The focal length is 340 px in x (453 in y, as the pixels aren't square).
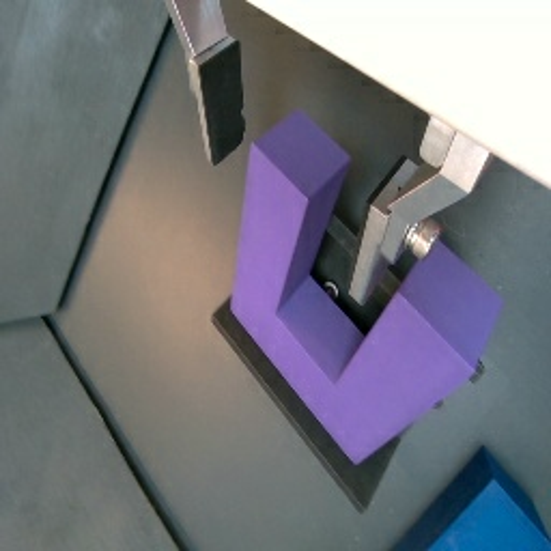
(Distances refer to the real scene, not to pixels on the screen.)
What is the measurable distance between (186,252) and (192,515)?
159 millimetres

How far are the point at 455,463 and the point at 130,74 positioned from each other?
0.989 feet

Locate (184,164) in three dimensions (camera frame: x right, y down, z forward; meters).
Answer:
(-0.066, -0.064, 0.260)

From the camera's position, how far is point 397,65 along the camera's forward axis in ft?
0.218

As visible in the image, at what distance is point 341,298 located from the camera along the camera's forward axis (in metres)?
0.208

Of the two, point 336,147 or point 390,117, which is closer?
point 336,147

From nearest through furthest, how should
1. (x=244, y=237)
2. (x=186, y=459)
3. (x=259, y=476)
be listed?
(x=244, y=237)
(x=259, y=476)
(x=186, y=459)

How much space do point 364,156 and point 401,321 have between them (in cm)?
11.2

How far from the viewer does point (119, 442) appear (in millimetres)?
300

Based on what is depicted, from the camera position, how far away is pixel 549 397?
17.3cm

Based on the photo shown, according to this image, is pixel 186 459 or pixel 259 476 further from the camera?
pixel 186 459

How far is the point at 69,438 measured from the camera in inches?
11.38

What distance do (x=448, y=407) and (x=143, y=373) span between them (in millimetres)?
231

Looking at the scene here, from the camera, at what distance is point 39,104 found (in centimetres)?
25.5

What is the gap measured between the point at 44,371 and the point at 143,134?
19.0 cm

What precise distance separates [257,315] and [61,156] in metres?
0.202

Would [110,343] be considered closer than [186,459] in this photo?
No

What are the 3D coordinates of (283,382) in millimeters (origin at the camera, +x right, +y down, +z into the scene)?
(8, 48, 199)

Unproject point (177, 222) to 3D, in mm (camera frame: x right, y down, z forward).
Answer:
(-72, -31, 265)

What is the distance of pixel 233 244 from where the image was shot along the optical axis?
24.5 centimetres

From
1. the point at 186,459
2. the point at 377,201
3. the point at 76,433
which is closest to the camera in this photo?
the point at 377,201

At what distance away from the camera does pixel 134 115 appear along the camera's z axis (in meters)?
0.278

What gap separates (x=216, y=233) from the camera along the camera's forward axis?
0.251m
